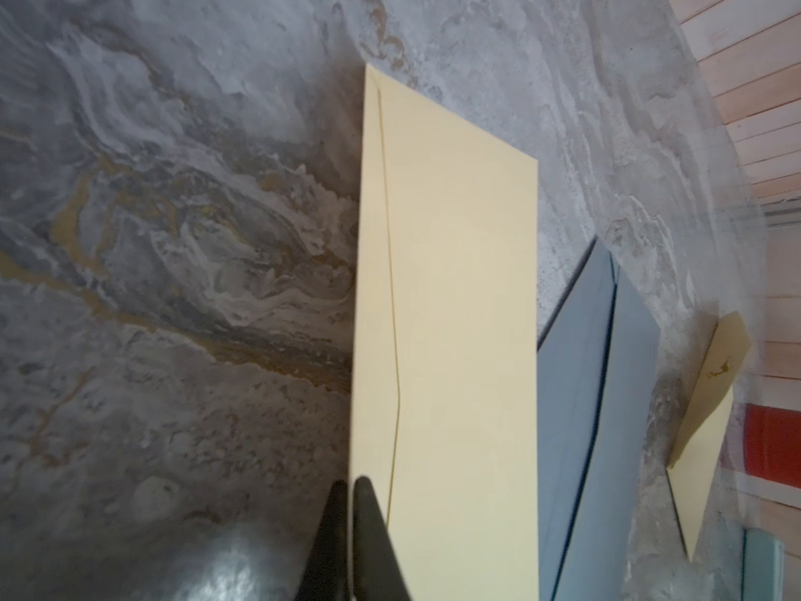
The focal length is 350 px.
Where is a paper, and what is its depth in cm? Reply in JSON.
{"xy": [694, 493], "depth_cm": 32.4}
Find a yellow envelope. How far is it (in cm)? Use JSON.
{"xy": [445, 327], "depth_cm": 13.8}
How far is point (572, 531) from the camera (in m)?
0.19
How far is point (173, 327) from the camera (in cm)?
8.7
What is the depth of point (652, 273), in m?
0.27
